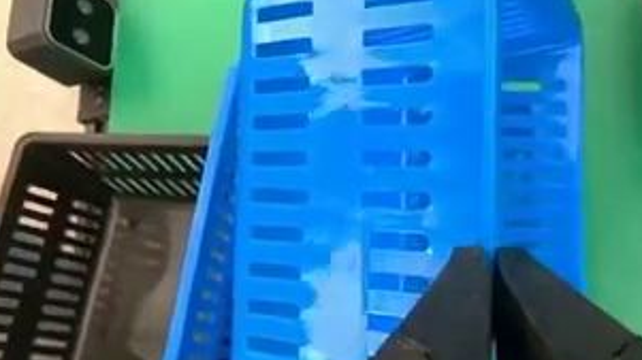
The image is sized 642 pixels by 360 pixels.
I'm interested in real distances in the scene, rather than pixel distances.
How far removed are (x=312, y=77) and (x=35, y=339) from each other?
0.24 meters

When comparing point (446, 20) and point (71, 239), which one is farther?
point (71, 239)

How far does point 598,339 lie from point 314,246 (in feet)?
0.26

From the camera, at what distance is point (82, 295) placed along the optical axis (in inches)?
13.91

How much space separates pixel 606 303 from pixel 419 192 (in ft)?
0.54

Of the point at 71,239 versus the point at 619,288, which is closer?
the point at 619,288

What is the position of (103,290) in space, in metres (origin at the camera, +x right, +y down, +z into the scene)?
(-0.102, 0.053, 0.352)

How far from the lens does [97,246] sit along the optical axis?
35.9 cm

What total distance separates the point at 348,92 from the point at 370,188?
0.068ft

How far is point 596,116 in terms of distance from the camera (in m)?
0.28

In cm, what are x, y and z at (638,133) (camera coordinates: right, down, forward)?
(13.0, -1.9, 26.9)

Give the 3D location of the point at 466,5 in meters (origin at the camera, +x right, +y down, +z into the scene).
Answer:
(0.027, -0.033, 0.126)

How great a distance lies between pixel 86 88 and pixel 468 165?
12.39 inches

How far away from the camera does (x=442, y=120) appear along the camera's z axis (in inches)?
4.98

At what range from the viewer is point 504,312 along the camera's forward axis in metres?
0.09

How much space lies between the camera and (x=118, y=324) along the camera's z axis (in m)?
0.34

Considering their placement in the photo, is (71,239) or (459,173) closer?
(459,173)

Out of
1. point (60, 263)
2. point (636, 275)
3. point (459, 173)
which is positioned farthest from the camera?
point (60, 263)

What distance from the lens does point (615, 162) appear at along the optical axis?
27.0cm

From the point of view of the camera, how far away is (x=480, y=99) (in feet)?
0.40

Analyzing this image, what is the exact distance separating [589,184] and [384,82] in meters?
0.17

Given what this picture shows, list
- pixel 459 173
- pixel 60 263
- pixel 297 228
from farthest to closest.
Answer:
pixel 60 263
pixel 297 228
pixel 459 173

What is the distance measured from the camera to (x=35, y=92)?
5.294 ft
